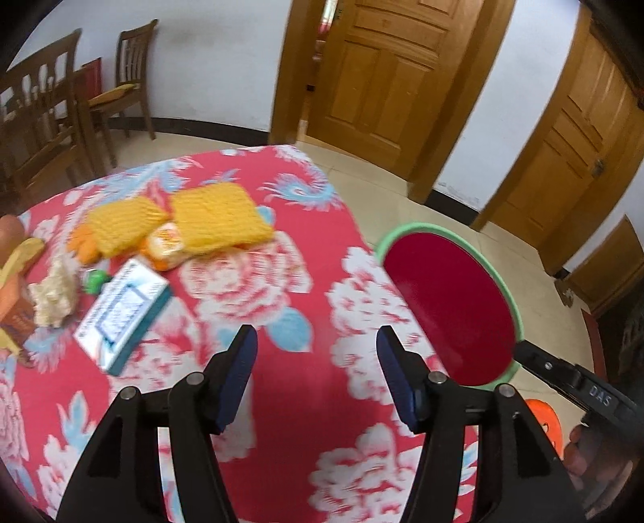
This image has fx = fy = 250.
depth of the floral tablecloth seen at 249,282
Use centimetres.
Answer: 20.5
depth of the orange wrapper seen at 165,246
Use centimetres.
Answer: 18.3
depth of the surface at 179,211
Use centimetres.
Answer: 18.8
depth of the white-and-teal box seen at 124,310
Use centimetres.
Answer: 14.1
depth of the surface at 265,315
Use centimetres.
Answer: 19.0
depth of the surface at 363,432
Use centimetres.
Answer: 14.8
